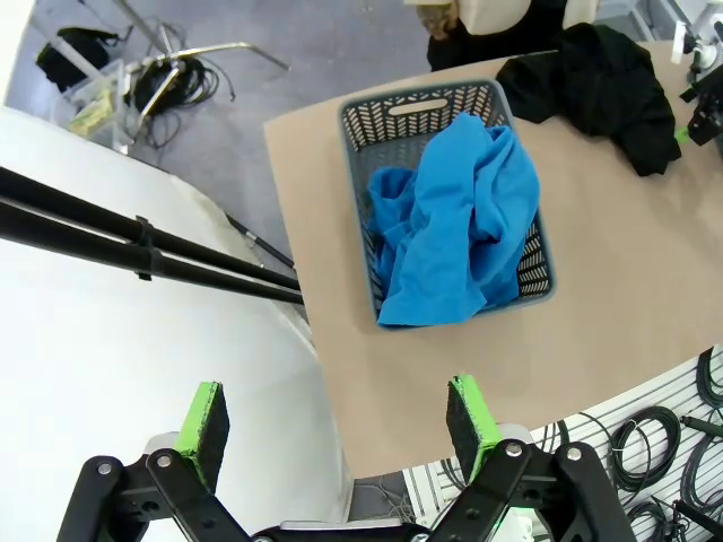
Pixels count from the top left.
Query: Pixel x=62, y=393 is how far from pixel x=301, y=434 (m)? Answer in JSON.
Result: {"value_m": 0.7}
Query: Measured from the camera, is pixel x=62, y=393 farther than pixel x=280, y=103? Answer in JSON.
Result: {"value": false}
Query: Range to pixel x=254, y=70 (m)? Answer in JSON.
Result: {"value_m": 1.7}
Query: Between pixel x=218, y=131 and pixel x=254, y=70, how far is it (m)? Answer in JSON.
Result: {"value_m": 0.3}
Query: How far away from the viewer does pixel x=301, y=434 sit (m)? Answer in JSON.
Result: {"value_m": 1.0}
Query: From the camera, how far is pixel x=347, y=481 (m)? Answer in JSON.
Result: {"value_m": 1.2}
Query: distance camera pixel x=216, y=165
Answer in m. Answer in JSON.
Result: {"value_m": 1.6}
